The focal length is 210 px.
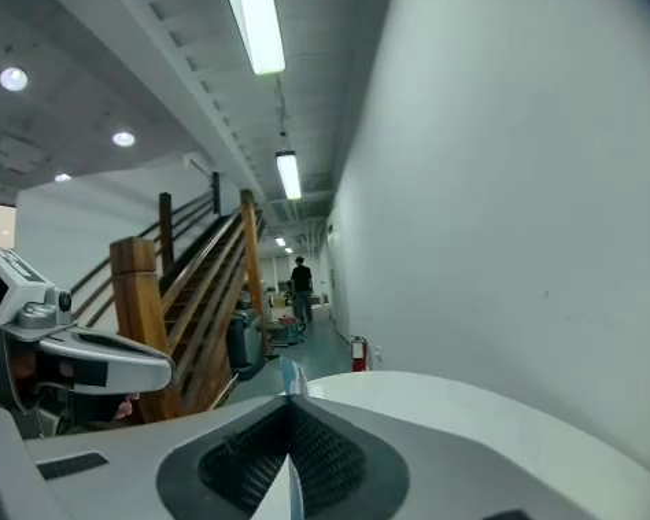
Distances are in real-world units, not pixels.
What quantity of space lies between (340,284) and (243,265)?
153.7cm

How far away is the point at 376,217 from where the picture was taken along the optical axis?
1.485 meters

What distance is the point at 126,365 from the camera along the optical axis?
9.3 centimetres

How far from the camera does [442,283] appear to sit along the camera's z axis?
2.470ft

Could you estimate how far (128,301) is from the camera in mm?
650

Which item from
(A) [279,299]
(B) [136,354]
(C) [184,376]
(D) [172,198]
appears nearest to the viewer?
(B) [136,354]

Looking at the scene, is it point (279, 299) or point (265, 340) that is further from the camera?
point (279, 299)

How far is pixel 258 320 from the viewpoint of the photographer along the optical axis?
2427mm

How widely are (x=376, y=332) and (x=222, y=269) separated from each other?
1661 millimetres

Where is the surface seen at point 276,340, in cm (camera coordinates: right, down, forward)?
(-77.8, 131.2, 313.2)

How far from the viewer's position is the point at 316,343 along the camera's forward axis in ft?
10.672

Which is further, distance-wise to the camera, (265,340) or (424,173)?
(265,340)

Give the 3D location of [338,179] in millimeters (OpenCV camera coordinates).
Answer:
(192, -1107, 2842)

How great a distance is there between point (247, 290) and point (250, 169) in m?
1.733

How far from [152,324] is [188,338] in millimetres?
597

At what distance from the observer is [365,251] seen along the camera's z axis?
184.8 centimetres

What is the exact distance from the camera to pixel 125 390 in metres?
0.088

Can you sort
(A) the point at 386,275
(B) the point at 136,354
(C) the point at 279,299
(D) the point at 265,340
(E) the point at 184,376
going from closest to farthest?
(B) the point at 136,354 → (E) the point at 184,376 → (A) the point at 386,275 → (D) the point at 265,340 → (C) the point at 279,299

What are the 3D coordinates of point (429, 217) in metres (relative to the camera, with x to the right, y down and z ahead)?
(0.416, -0.176, 0.810)

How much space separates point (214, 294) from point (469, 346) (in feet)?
5.680

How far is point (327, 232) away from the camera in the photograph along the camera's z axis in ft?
13.812

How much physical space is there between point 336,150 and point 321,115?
0.647 m

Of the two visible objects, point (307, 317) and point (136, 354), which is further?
point (307, 317)
